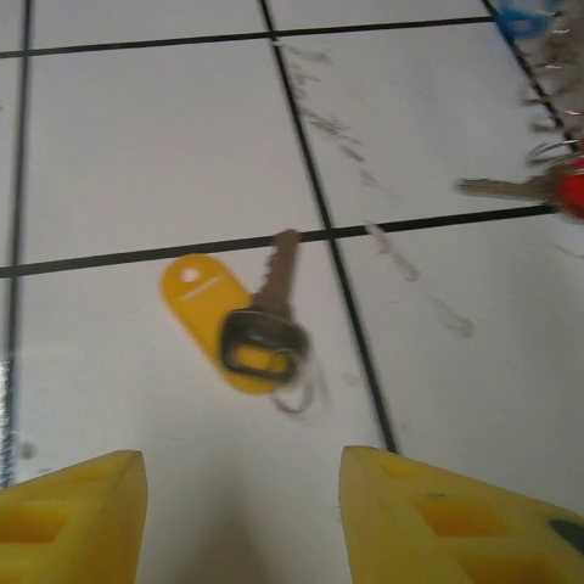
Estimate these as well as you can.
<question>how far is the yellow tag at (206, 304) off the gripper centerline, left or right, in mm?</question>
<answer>About 10 mm to the left.</answer>
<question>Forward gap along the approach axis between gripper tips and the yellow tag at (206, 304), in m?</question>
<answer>Still 0.058 m.</answer>
